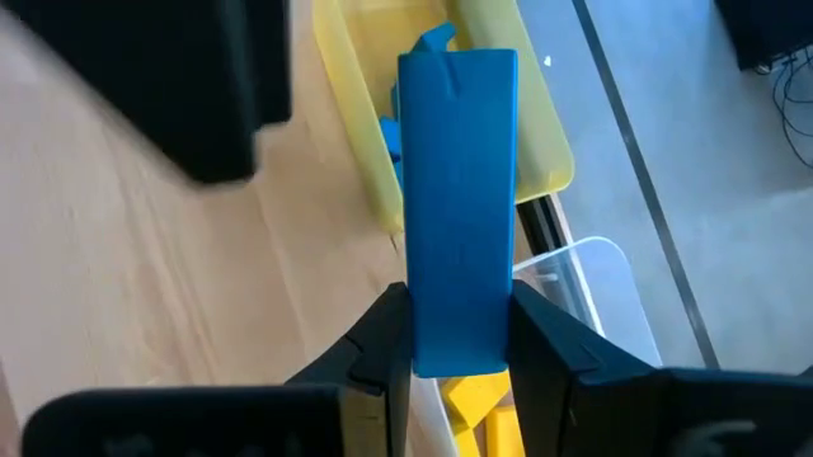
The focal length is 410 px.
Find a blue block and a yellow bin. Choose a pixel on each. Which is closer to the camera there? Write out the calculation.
Blue block: pixel (455, 84), depth ≈ 8.4 cm
Yellow bin: pixel (369, 29), depth ≈ 31.7 cm
Depths: 8.4 < 31.7
Closer to the camera: blue block
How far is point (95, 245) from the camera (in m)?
0.222
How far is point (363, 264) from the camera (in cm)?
27.9
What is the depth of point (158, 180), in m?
0.240
